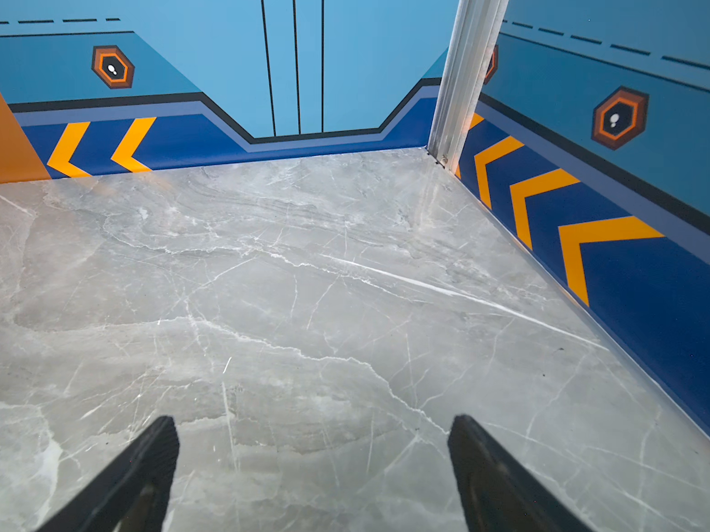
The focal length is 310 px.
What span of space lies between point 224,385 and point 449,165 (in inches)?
18.05

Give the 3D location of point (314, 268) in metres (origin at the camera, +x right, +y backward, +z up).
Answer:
(-0.039, -0.282, -0.002)

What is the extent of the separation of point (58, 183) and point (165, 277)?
0.253 m

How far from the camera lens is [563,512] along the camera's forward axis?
0.067m

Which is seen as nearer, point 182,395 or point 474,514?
point 474,514

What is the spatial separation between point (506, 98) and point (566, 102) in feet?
0.283

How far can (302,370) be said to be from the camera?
213 mm

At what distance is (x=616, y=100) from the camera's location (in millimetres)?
284

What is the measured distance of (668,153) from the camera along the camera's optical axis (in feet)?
0.845

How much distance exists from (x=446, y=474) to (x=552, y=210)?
0.296m

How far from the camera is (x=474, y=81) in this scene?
17.17 inches

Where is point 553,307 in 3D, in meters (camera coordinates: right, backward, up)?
(0.160, -0.272, -0.032)

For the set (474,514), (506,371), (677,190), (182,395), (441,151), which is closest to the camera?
(474,514)

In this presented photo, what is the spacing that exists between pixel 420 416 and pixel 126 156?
0.479m

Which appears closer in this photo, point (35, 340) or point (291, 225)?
point (35, 340)

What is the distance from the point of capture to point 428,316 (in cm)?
25.5

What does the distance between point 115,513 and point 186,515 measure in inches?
4.68

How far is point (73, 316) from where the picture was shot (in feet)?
0.729

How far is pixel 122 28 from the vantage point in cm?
31.5

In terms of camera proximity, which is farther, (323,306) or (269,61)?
(269,61)

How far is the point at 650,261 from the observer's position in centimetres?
28.2

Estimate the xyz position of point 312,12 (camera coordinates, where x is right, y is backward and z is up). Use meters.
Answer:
(-0.053, -0.362, 0.291)

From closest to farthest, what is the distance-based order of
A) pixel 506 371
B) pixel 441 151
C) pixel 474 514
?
pixel 474 514
pixel 506 371
pixel 441 151
